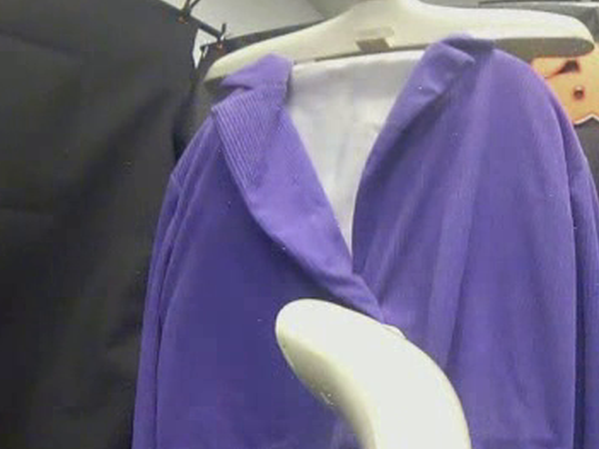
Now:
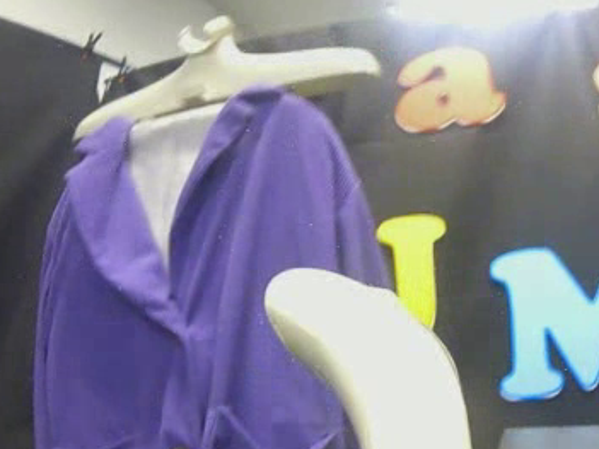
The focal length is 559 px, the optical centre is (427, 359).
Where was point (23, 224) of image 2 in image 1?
[110, 185]
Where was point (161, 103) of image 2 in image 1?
[327, 45]
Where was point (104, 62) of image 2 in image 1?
[201, 28]
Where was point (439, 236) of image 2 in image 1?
hidden
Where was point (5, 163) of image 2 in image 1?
[92, 119]
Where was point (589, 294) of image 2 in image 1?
out of view
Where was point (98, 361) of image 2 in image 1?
[241, 346]
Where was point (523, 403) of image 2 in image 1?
out of view
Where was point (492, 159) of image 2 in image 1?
out of view
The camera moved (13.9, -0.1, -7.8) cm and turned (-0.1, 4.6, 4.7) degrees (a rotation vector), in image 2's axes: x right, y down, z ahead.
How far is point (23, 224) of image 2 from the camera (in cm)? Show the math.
In image 1: (110, 185)
Lens distortion: too large to triangulate
Depth: about 92.3 cm
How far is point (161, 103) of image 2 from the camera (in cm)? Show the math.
In image 1: (327, 45)
Lens distortion: too large to triangulate
Depth: about 50.2 cm
